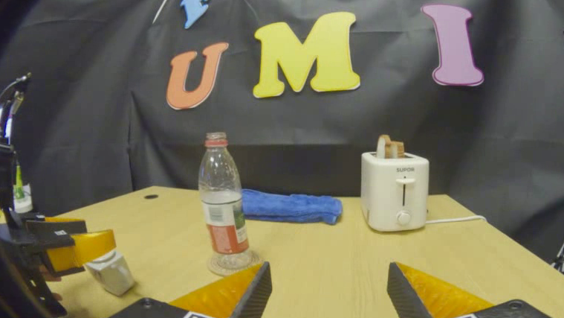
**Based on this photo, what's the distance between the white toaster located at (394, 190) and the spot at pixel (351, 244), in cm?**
14.9

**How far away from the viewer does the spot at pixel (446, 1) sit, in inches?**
19.8

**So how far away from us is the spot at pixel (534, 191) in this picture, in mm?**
412

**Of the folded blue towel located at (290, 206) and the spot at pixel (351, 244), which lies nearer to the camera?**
spot at pixel (351, 244)

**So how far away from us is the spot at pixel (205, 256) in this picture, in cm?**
40.4

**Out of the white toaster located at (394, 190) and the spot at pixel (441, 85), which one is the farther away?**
spot at pixel (441, 85)

